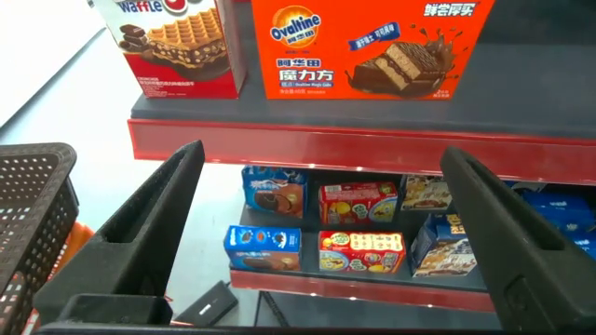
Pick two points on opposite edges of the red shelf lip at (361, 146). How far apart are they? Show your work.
Actual span ≈ 3.7 cm
Edges: (360, 171), (363, 128)
Apparent span = √((363 - 360)² + (171 - 128)²) = 43 px
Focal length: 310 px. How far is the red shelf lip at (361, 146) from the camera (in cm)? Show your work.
Depth = focal length × actual span / apparent span = 310 × 3.7 / 43 = 26.7 cm
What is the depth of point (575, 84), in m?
0.262
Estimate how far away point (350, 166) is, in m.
0.254
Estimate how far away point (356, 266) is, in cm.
50.8
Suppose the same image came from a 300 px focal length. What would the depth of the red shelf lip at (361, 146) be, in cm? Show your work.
Depth = focal length × actual span / apparent span = 300 × 3.7 / 43 = 25.8 cm
